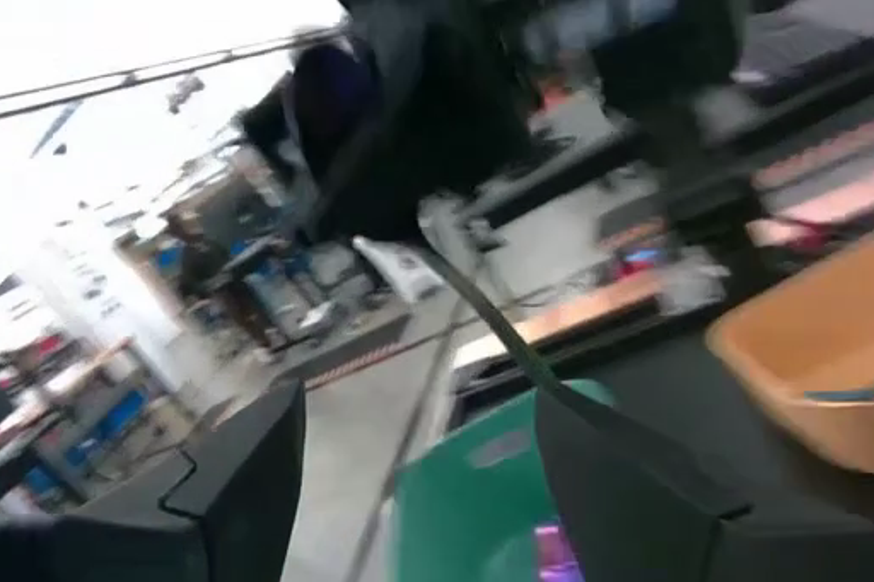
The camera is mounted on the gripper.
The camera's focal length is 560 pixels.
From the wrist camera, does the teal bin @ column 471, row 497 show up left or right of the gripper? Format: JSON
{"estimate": "right"}

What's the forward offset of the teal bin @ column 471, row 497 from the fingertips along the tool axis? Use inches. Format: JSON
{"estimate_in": 12.0}

